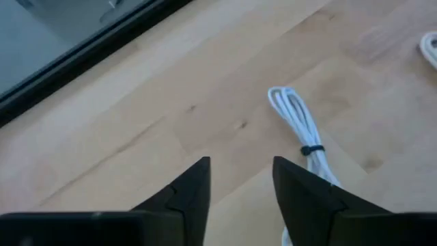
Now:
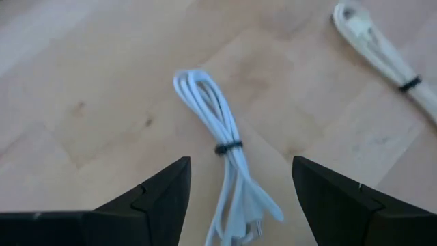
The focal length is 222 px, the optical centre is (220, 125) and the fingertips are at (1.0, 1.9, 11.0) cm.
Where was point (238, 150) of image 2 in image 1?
[321, 153]
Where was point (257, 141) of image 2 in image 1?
[336, 151]
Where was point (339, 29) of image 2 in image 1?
[426, 57]
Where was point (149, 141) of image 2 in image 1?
[242, 140]
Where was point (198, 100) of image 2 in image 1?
[289, 109]
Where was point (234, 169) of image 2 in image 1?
[316, 168]
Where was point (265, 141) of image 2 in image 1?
[344, 151]
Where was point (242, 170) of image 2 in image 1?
[324, 168]
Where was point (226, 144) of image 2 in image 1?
[310, 146]
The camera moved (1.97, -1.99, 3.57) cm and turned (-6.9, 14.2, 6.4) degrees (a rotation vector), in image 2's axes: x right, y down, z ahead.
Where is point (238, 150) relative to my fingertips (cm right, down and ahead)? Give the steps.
Same point in image 1: (321, 153)
Lens distortion: small
Without the rotation = (321, 153) rotated by (6.9, -14.2, -6.4) degrees = (261, 117)
Disparity in y = 117 − 150 = -33 px
Pixels from centre = 117 − 125 = -8 px
Depth = (focal length × move down − pixels from centre × move ahead) ÷ disparity = (222 × (-1.99) − (-8) × 3.57) ÷ (-33) = (-441.78 − (-28.56)) ÷ (-33) = -413.22 ÷ (-33) = 12.5 cm
Right of the camera = (x − centre x) × depth ÷ focal length = (238 − 220) × 12.5 ÷ 222 = 1.0 cm
Down from the camera = (y − centre y) × depth ÷ focal length = (150 − 125) × 12.5 ÷ 222 = 1.4 cm
From the fingertips = (right, down, depth) − fingertips = (1.0, 1.4, 12.5) − (1.0, 1.9, 11.0) = (0.0, -0.5, 1.5) cm
If I closed now, would that point be between the fingertips? no
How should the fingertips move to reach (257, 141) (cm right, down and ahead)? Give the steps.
Same point in image 1: (336, 151)
Lens distortion: small
Without the rotation = (336, 151) rotated by (6.9, -14.2, -6.4) degrees = (273, 114)
Disparity in y = 114 − 141 = -27 px
Pixels from centre = 114 − 125 = -11 px
Depth = (focal length × move down − pixels from centre × move ahead) ÷ disparity = (222 × (-1.99) − (-11) × 3.57) ÷ (-27) = (-441.78 − (-39.27)) ÷ (-27) = -402.51 ÷ (-27) = 14.9 cm
Right of the camera = (x − centre x) × depth ÷ focal length = (257 − 220) × 14.9 ÷ 222 = 2.5 cm
Down from the camera = (y − centre y) × depth ÷ focal length = (141 − 125) × 14.9 ÷ 222 = 1.1 cm
From the fingertips = (right, down, depth) − fingertips = (2.5, 1.1, 14.9) − (1.0, 1.9, 11.0) = (1.5, -0.8, 3.9) cm
If I closed now, would that point be between the fingertips? no
